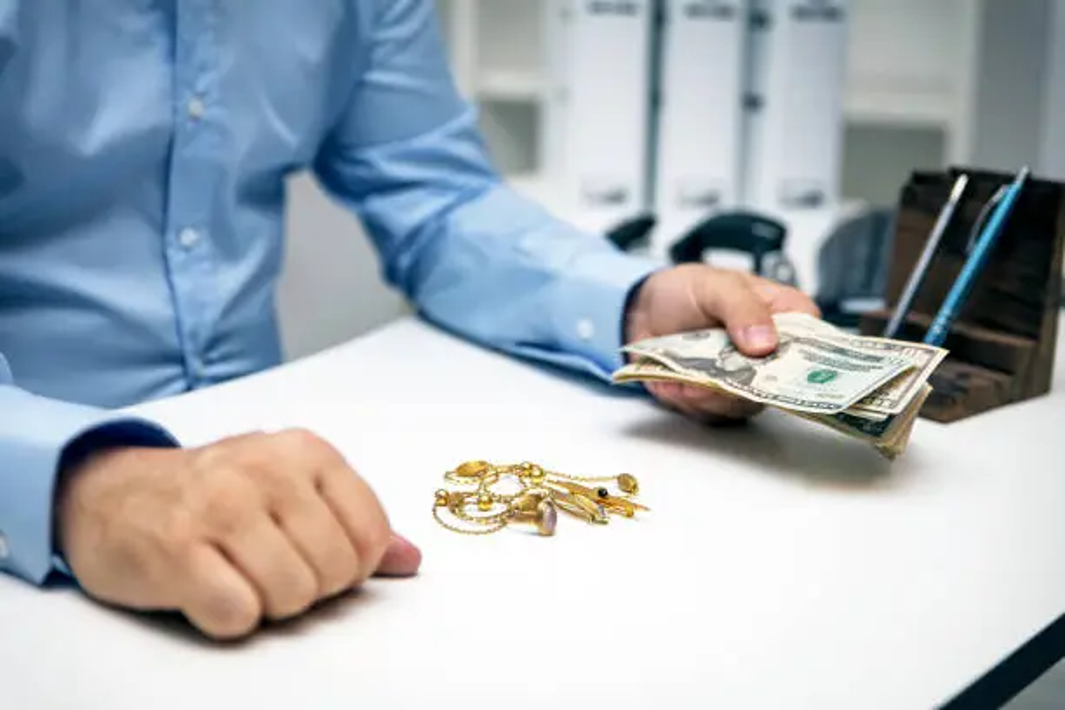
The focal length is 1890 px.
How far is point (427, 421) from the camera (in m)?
1.018
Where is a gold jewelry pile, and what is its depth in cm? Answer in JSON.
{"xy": [529, 496], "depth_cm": 90.6}
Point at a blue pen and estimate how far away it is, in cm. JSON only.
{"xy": [973, 265], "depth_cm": 107.0}
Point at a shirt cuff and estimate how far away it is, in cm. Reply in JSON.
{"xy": [594, 310], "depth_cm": 113.2}
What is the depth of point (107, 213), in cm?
113.7
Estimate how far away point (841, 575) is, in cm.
85.0
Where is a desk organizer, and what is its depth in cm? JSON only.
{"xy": [996, 300], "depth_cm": 109.8}
